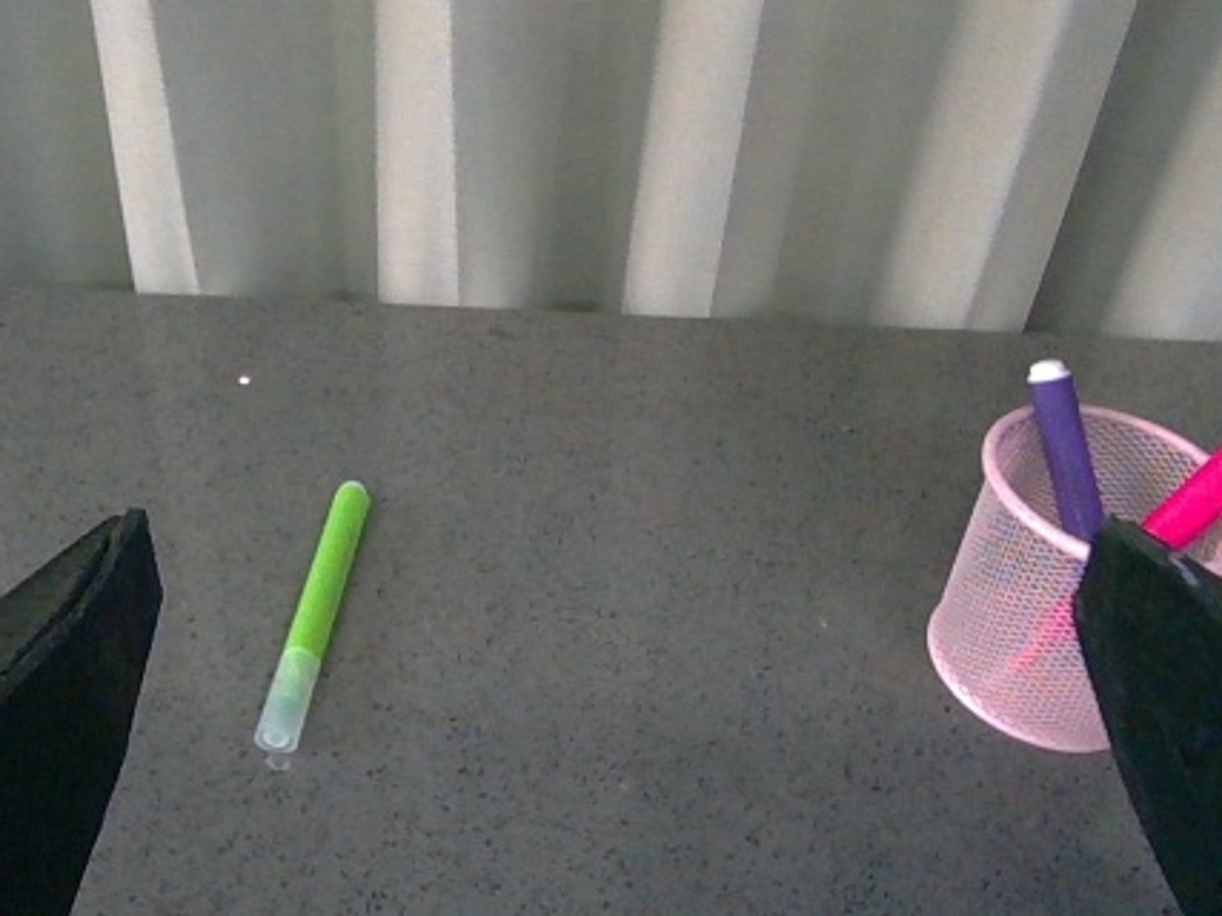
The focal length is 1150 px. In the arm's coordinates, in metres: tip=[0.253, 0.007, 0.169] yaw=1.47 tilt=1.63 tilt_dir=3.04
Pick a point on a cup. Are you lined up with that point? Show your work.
Cup: at (1034, 616)
Spot straight below the gripper: below the image
Offset right in the image: about 0.181 m
Offset up in the image: about 0.225 m
Image right, in the arm's axes = (cos(yaw), sin(yaw)) = (cos(1.47), sin(1.47)) = (0.101, 0.995)
Image up, in the arm's axes = (-sin(yaw), cos(yaw)) = (-0.995, 0.101)
Move = offset right * image right + offset up * image up = 0.181 * (0.101, 0.995) + 0.225 * (-0.995, 0.101) = (-0.206, 0.203) m
Target = tip + move = (0.253, 0.007) + (-0.206, 0.203) = (0.047, 0.210) m
Distance to move = sqrt((-0.206)^2 + 0.203^2) = 0.289 m
Lined up (within 0.02 m)? 0.289 >= 0.02, so no
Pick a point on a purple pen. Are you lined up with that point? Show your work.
Purple pen: at (1066, 453)
Spot straight below the gripper: below the image
Offset right in the image: about 0.179 m
Offset up in the image: about 0.231 m
Image right, in the arm's axes = (cos(yaw), sin(yaw)) = (cos(1.47), sin(1.47)) = (0.101, 0.995)
Image up, in the arm's axes = (-sin(yaw), cos(yaw)) = (-0.995, 0.101)
Move = offset right * image right + offset up * image up = 0.179 * (0.101, 0.995) + 0.231 * (-0.995, 0.101) = (-0.212, 0.201) m
Target = tip + move = (0.253, 0.007) + (-0.212, 0.201) = (0.041, 0.208) m
Distance to move = sqrt((-0.212)^2 + 0.201^2) = 0.292 m
Lined up (within 0.02 m)? 0.292 >= 0.02, so no
